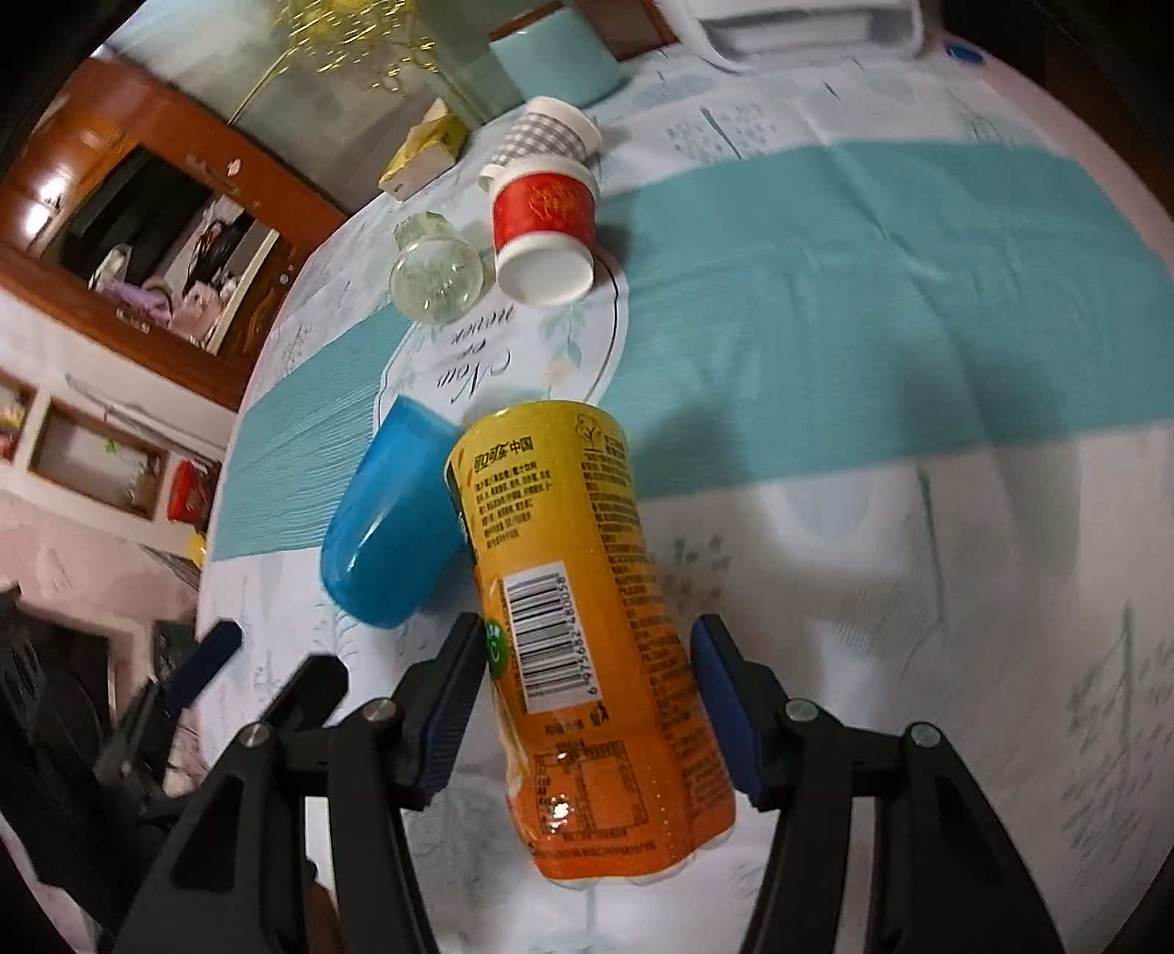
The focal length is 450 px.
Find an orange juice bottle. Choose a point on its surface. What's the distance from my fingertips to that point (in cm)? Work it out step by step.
Where the fingertips would meet: at (592, 629), depth ≈ 12.9 cm
Orange juice bottle: at (587, 630), depth ≈ 9.6 cm
Ahead = object depth - fingertip depth = 9.6 - 12.9 = -3.3 cm
Right of the fingertips ≈ -0.1 cm
Down from the fingertips ≈ -0.9 cm
Straight-line distance = √(ahead² + right² + down²) = √((-3.3)² + (-0.1)² + (-0.9)²) = 3.4 cm
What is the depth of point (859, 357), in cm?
15.7
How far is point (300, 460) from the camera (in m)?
0.349
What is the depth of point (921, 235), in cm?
15.1
